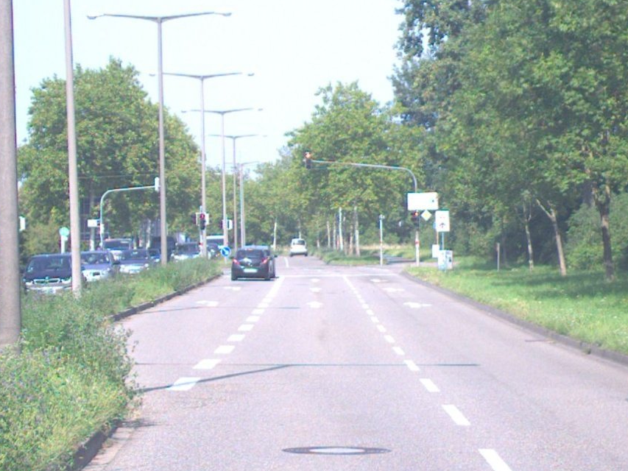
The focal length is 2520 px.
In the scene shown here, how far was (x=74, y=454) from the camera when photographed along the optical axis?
622 inches

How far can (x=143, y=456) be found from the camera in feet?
62.7

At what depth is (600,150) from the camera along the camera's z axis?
199 ft

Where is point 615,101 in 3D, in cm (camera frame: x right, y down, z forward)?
(714, -314, 5963)

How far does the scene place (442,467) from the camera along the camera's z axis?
59.9 ft

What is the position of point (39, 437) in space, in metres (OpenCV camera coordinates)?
(-1.66, 1.22, 15.31)

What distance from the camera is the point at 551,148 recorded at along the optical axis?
206 ft

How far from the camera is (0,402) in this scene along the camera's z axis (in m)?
14.1

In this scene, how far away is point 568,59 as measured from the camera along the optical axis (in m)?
60.1

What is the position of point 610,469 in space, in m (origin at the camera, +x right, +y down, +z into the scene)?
(2.15, 1.69, 18.19)

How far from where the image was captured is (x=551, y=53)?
198 feet

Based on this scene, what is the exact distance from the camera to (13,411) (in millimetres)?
14103
